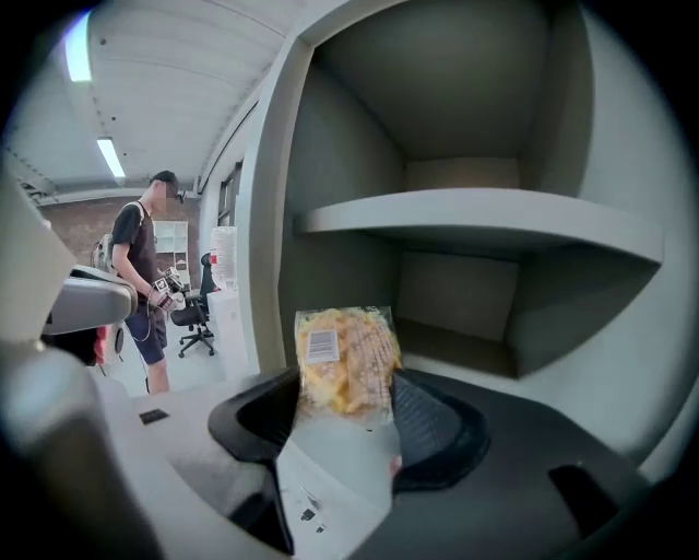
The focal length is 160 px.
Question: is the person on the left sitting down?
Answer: No, they're standing.

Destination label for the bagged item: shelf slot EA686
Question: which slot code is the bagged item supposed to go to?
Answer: It should go to shelf slot EA686.

Question: How far into the scene is point 251,248, counting from the camera (metres)? Roughly is fine. Answer in JSON.
Answer: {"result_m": 0.1}

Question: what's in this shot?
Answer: A wrist-style fisheye view of a gripper with a clear food-like package in front of empty grey shelving, with a person in a cap standing in a room to the left.

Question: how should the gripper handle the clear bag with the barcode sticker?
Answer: Grip it gently and evenly so the thin packaging and its contents don't get crushed.

